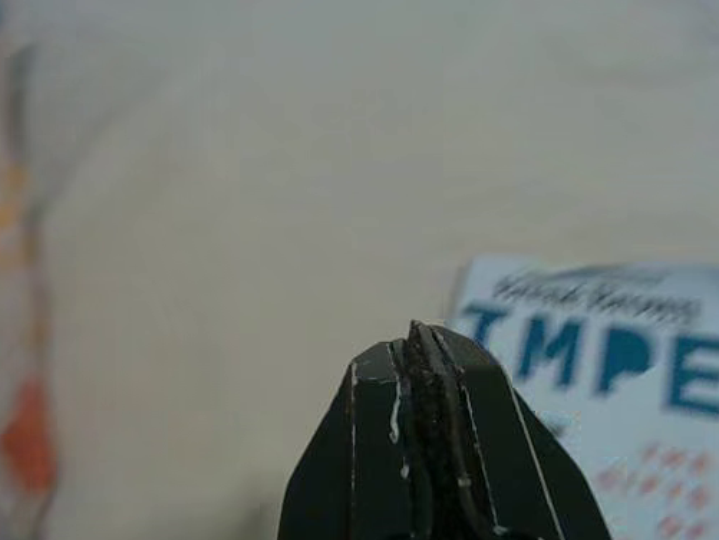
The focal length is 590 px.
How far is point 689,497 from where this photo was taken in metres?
0.18

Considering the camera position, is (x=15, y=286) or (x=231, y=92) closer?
(x=15, y=286)

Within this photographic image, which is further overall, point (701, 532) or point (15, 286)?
point (15, 286)

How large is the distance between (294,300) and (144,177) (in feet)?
0.31

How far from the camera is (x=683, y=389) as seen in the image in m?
0.19

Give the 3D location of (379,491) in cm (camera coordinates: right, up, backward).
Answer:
(0.2, -2.5, -6.2)

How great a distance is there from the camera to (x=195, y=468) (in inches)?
7.38

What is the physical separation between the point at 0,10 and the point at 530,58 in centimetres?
28.9

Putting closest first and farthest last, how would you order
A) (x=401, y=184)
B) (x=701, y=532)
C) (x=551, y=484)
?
(x=551, y=484) → (x=701, y=532) → (x=401, y=184)

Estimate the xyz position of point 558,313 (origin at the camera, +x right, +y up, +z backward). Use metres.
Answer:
(0.075, -0.017, -0.209)

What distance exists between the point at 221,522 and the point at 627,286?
0.17 m

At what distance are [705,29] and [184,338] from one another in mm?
292

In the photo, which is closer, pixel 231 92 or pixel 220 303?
pixel 220 303

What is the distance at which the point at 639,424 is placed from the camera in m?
0.19

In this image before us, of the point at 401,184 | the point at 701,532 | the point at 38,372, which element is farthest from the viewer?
the point at 401,184

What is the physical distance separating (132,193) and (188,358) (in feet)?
0.28

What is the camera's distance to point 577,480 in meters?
0.07

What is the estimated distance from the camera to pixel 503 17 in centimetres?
30.0

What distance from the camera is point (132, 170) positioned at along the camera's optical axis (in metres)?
0.26

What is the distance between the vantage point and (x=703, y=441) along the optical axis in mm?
185

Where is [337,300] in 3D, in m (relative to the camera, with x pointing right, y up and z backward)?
(-0.008, -0.012, -0.218)

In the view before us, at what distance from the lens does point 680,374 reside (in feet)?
0.64
